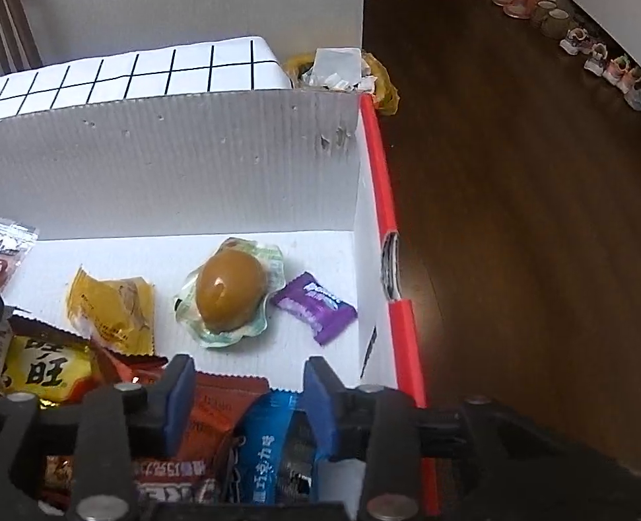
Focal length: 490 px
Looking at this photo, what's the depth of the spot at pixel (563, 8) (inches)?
~74.3 inches.
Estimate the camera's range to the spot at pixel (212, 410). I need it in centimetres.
~18.4 centimetres.
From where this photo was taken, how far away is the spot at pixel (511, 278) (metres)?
~1.186 metres.
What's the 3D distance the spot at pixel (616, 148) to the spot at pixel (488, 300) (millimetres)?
~889 millimetres.
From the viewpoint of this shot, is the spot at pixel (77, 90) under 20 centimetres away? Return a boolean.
False
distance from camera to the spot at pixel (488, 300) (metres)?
~1.146 metres.
